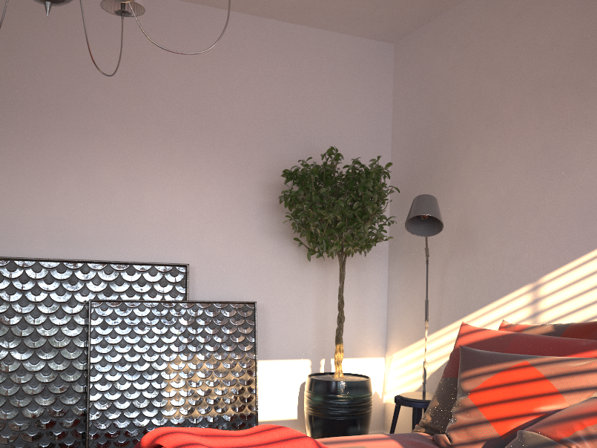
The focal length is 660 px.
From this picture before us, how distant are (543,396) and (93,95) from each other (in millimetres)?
3083

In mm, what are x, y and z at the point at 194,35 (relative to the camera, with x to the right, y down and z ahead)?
(-664, -1203, 4347)

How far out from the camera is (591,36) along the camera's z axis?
126 inches

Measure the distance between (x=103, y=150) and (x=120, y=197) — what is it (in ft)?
0.98

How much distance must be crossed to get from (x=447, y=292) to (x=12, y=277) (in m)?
2.58

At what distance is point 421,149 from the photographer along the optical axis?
4494 mm

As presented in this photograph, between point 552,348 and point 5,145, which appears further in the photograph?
point 5,145

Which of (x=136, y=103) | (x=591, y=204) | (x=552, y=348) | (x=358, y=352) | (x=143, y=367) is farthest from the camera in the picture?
(x=358, y=352)

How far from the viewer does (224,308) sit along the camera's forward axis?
4111mm

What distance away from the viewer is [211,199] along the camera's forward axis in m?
4.30

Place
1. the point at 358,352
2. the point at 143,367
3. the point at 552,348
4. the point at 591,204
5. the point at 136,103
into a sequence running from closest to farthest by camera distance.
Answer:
1. the point at 552,348
2. the point at 591,204
3. the point at 143,367
4. the point at 136,103
5. the point at 358,352

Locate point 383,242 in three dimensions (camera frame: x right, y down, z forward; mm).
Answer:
(617, 139, 4782)

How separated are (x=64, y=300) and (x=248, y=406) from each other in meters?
1.27

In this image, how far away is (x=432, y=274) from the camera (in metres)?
4.26

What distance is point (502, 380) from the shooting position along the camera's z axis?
2.46m

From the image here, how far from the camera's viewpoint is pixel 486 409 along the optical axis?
7.81 ft

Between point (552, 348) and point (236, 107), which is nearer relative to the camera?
point (552, 348)

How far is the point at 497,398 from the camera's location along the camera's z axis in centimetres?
240

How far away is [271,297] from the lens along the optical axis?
4417 millimetres

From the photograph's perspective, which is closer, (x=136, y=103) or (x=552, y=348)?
(x=552, y=348)

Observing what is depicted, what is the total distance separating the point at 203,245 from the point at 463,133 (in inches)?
69.8

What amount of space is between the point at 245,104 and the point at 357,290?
1.49 metres

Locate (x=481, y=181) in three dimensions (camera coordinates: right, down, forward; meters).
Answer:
(1.08, -0.25, 3.87)
